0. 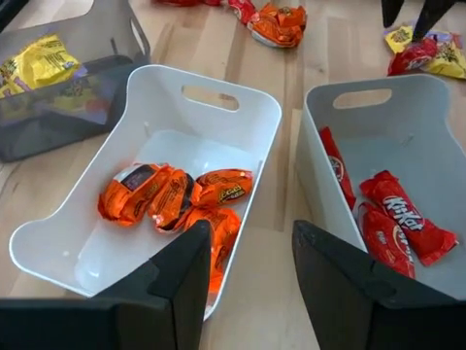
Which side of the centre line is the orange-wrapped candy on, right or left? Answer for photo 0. left
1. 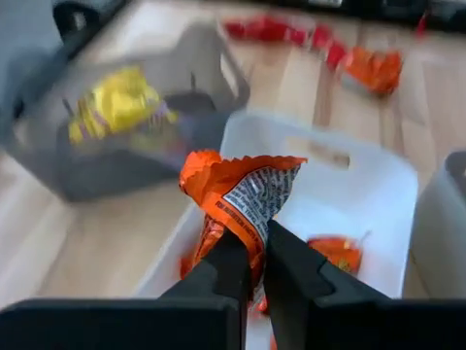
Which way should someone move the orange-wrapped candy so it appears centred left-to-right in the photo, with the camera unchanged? left
